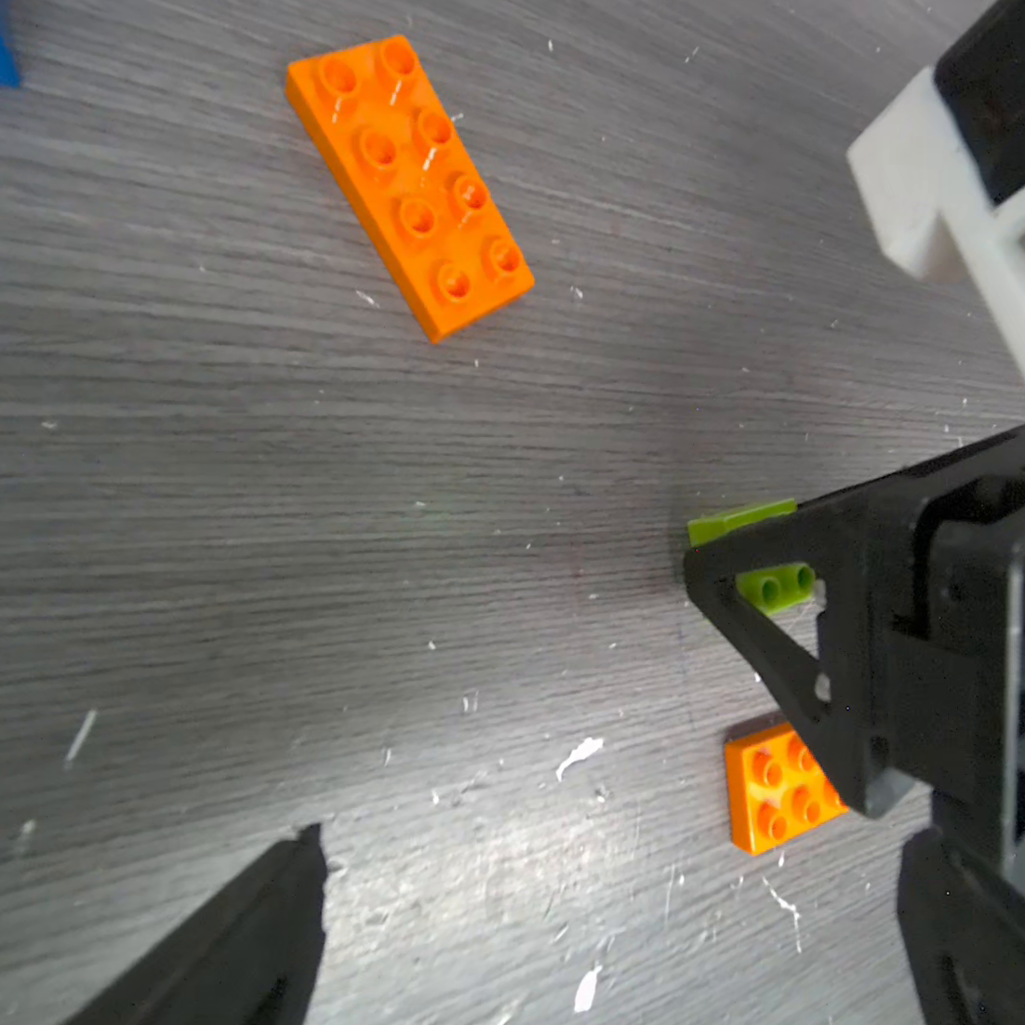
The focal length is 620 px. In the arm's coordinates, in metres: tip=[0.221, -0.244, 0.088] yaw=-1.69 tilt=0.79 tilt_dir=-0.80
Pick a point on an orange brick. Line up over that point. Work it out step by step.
Orange brick: pixel (359, 93)
Spot straight below the gripper: (443, 771)
Gap right in the picture ≈ -0.031 m
Gap up in the picture ≈ 0.148 m
Picture right, in the arm's axes = (cos(yaw), sin(yaw)) = (cos(-1.69), sin(-1.69)) = (-0.119, -0.993)
Picture up, in the arm's axes = (-sin(yaw), cos(yaw)) = (0.993, -0.119)
Move = gap right × picture right + gap up × picture up = -0.031 × (-0.119, -0.993) + 0.148 × (0.993, -0.119) = (0.151, 0.013) m
Goal = tip + move = (0.221, -0.244) + (0.151, 0.013) = (0.372, -0.231) m
Distance to move = √(0.151² + 0.013²) = 0.152 m
Lined up to begin with (within 0.02 m)? 0.152 ≥ 0.02, so no
